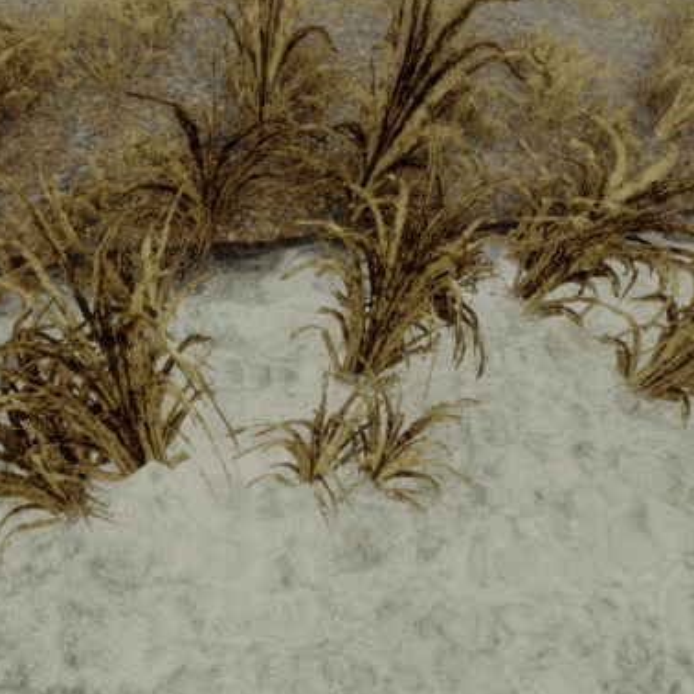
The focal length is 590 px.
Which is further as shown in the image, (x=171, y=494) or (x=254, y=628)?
(x=171, y=494)

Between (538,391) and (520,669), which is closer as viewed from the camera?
(520,669)

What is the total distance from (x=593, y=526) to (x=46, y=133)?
4.13 meters

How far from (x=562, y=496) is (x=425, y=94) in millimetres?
2451

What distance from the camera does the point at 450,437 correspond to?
3641 millimetres

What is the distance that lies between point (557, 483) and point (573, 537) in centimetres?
32

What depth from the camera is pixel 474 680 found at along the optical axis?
2969 mm

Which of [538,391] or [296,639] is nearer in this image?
[296,639]

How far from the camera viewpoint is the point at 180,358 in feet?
5.34

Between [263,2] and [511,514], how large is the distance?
3147 mm

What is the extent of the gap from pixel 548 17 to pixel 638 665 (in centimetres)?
532

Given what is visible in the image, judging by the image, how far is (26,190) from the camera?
3531mm

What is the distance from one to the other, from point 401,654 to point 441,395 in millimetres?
1520

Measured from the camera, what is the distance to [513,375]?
395 centimetres

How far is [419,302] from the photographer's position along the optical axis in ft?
8.42

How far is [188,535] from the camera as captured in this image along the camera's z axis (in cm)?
312

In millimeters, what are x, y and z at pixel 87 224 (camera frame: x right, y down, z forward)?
(-1532, -724, 3554)

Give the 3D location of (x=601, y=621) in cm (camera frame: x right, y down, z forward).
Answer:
(142, 152, 321)

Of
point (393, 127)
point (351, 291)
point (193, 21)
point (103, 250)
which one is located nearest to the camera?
point (103, 250)

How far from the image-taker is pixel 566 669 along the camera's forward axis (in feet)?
10.0

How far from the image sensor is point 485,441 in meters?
3.66

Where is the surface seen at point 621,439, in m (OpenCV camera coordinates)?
(1.83, 0.62, 3.82)

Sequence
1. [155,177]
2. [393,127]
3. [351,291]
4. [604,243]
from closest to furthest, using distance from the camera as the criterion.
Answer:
[351,291] < [393,127] < [604,243] < [155,177]
